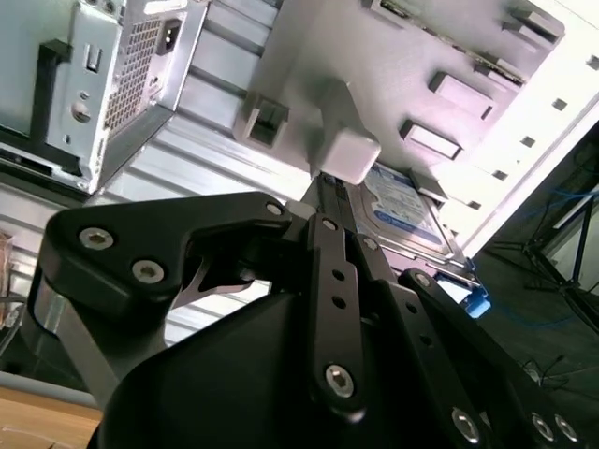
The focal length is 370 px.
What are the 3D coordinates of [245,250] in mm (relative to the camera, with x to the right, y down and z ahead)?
(-16, 8, 113)

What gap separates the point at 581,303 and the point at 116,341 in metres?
1.333

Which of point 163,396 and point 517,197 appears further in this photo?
point 517,197

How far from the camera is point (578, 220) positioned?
123.1 centimetres

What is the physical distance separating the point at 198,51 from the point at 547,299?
174.9 cm

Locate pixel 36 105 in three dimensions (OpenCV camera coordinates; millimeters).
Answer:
(-122, -55, 171)

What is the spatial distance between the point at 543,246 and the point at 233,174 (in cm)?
136.8

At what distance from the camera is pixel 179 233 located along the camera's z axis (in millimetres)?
87

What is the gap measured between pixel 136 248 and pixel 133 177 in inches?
13.23

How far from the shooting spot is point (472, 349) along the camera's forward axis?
0.320 ft

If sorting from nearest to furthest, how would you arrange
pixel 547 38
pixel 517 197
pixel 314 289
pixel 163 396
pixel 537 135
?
pixel 163 396 → pixel 314 289 → pixel 547 38 → pixel 537 135 → pixel 517 197

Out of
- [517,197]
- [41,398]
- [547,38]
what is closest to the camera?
[547,38]

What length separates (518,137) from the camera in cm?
35.5

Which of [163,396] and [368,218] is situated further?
[368,218]

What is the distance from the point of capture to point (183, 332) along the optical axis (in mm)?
502

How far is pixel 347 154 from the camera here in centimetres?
21.0

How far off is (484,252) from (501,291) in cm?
24.2

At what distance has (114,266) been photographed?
0.232 ft

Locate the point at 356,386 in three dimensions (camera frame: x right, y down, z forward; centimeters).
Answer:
(1.0, 2.9, 6.5)

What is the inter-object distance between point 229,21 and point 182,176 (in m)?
0.154

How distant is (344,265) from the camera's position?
0.335 ft

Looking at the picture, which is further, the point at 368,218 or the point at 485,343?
the point at 368,218

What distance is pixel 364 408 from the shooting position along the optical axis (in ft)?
0.206
